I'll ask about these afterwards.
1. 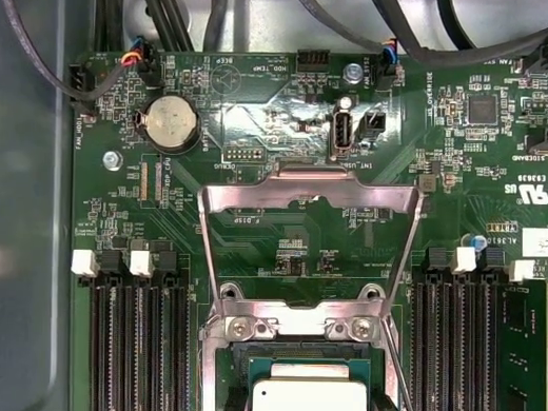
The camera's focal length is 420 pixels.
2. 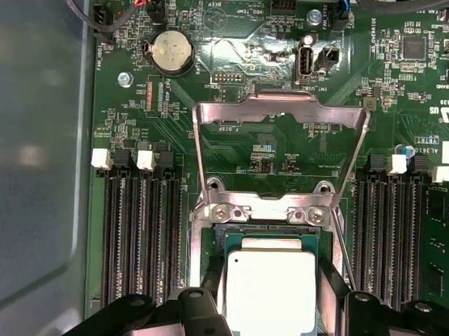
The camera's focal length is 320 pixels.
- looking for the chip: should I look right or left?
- right
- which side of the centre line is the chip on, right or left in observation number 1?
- right
